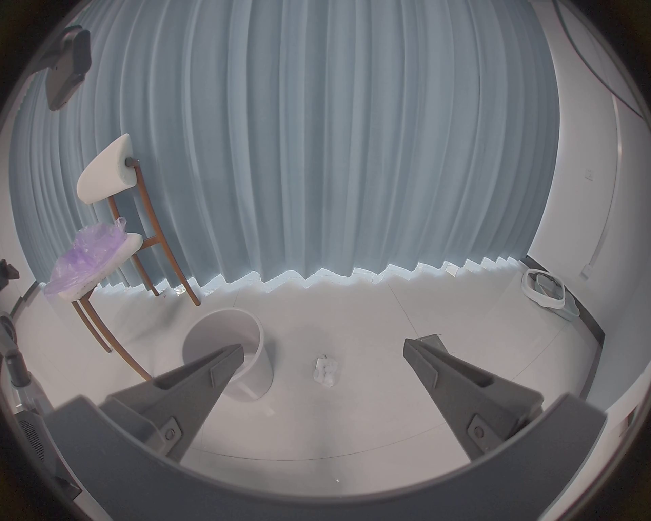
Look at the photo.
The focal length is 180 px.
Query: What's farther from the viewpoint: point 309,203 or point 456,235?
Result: point 456,235
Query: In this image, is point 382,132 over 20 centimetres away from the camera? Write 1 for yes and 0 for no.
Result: 1
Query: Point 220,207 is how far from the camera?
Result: about 67.2 centimetres
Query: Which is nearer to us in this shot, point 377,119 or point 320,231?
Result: point 377,119
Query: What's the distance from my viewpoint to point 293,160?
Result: about 63.7 centimetres
